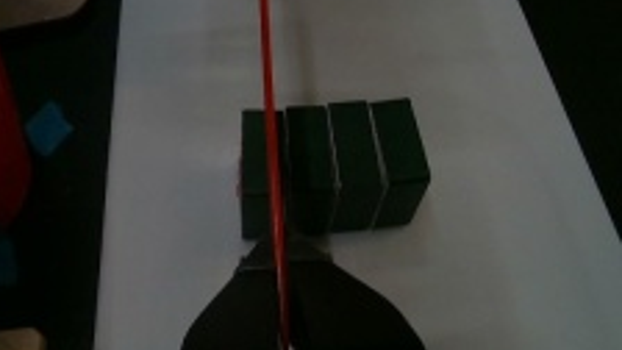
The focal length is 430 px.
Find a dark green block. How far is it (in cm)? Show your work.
Position in the image: (406, 170)
Edges: (381, 164), (426, 161)
Apparent span = √((426 - 381)² + (164 - 161)²) = 45 px
Real span ≈ 1.9 cm
Depth = focal length · real span / apparent span = 430 · 1.9 / 45 = 18.2 cm
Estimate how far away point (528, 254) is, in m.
0.206
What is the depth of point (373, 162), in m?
0.180
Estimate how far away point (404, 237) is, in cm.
21.0
